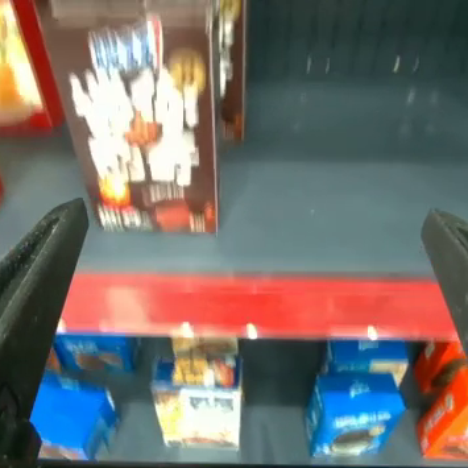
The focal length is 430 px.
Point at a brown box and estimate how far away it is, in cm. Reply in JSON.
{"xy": [131, 46], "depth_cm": 23.0}
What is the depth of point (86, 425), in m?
0.566
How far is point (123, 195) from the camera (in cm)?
30.4
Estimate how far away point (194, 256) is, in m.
0.307
